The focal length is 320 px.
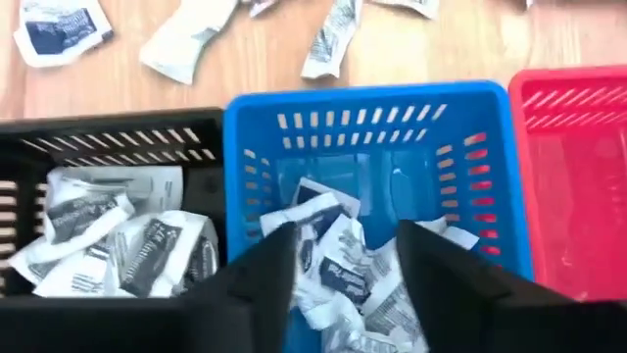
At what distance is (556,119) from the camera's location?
0.164 meters

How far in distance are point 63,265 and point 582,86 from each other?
239mm

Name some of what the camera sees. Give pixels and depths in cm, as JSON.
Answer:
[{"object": "packets", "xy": [337, 267], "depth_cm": 14.7}, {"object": "blue bin", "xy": [381, 127], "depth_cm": 15.2}]

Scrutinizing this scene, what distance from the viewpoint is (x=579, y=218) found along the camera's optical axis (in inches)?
6.87

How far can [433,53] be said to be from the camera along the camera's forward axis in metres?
0.186

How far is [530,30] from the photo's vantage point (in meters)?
0.188

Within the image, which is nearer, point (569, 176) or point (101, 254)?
point (101, 254)

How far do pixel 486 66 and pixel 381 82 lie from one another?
6.3 centimetres

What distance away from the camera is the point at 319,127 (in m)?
0.147

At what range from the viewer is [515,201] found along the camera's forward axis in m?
0.121

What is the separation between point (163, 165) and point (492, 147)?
0.158m

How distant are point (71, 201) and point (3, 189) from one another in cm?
2.4

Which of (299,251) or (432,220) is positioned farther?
(432,220)

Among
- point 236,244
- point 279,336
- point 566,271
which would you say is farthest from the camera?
point 566,271

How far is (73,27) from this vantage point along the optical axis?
0.598ft

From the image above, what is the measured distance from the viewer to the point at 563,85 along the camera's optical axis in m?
0.132

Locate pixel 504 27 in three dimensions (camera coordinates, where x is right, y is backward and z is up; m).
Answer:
(0.114, -0.188, 0.090)

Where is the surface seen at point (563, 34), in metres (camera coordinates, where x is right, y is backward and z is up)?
(0.149, -0.188, 0.086)
